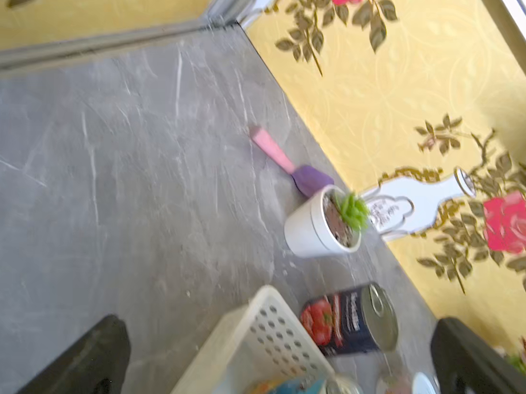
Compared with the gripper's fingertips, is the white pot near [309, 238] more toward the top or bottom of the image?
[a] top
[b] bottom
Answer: [a]
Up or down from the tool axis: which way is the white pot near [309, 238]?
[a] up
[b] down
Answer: [b]
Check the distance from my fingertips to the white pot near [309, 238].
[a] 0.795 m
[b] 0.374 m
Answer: [b]
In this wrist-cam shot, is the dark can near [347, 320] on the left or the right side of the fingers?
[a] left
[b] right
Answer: [b]
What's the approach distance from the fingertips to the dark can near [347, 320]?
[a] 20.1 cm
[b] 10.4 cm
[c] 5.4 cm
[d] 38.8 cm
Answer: [a]
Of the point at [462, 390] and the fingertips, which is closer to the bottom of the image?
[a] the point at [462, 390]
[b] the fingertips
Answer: [a]
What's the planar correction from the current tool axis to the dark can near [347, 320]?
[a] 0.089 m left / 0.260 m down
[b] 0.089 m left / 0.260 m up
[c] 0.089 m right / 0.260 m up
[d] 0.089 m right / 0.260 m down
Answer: [d]
